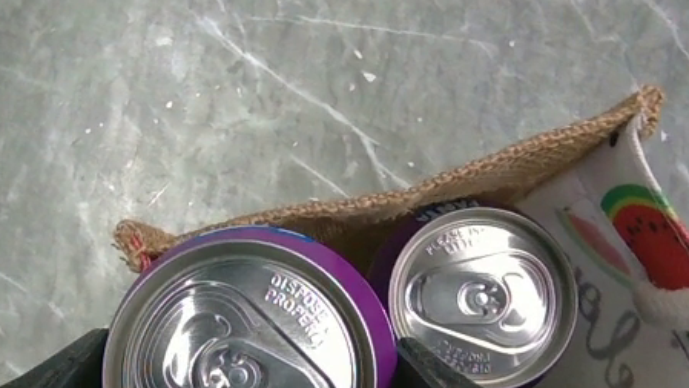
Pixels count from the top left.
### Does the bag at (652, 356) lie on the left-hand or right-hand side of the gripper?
right

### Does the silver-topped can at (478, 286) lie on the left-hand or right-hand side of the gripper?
right

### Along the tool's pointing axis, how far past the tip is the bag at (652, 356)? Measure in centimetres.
about 1.4 cm

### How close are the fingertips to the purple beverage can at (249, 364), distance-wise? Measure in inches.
about 1.2 in

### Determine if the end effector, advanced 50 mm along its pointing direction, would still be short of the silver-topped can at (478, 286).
no

